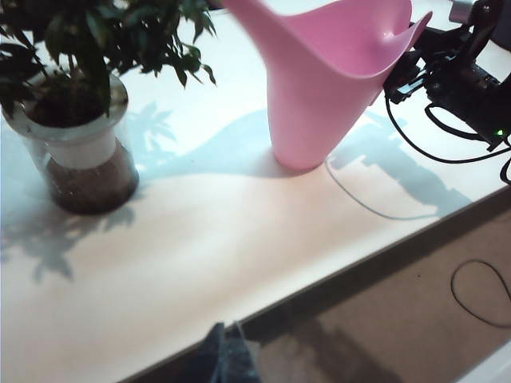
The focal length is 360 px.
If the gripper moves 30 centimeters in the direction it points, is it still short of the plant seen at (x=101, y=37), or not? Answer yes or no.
No
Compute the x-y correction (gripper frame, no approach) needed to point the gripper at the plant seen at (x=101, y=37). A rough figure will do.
Shift 7 centimeters to the left and 6 centimeters up.
